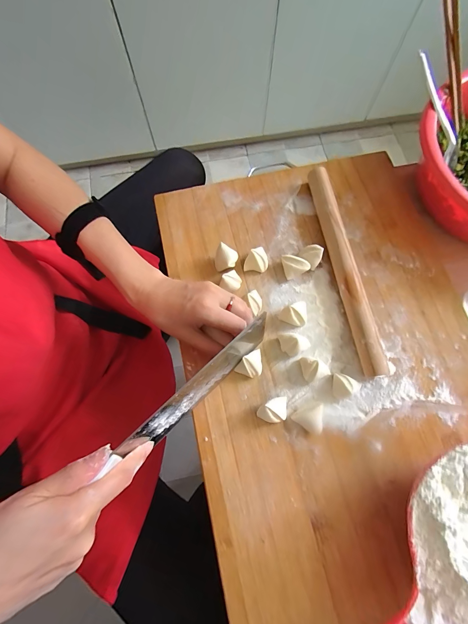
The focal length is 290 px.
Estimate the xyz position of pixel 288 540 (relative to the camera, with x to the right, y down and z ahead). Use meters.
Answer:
(0.053, 0.222, 0.279)

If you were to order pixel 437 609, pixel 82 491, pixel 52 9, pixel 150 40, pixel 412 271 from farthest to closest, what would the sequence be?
pixel 150 40
pixel 52 9
pixel 412 271
pixel 437 609
pixel 82 491

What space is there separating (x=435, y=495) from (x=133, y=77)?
111.7cm

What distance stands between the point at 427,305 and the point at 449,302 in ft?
0.098

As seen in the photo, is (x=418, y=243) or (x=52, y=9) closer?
(x=418, y=243)

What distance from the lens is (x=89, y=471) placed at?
8.21 inches

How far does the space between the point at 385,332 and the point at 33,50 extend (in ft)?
3.855

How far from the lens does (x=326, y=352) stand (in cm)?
33.4

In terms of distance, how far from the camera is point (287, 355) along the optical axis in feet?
1.081

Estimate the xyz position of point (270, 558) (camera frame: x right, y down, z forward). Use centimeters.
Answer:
(3.5, 23.5, 27.4)

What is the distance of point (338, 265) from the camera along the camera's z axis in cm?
34.3

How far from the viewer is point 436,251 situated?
1.236 ft

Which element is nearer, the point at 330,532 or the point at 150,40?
the point at 330,532

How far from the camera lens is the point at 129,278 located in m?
0.306

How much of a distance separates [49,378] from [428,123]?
1.709 ft

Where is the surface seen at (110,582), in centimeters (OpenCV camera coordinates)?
(-13.8, 30.4, 32.3)

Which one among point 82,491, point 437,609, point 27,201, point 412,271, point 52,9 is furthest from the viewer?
point 52,9

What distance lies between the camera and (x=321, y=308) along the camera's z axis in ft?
1.131

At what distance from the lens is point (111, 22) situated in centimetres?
69.8

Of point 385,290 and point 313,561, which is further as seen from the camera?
point 385,290

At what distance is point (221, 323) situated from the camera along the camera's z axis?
0.926ft

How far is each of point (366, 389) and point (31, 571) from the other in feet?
1.042

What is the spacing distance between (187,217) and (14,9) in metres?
0.922
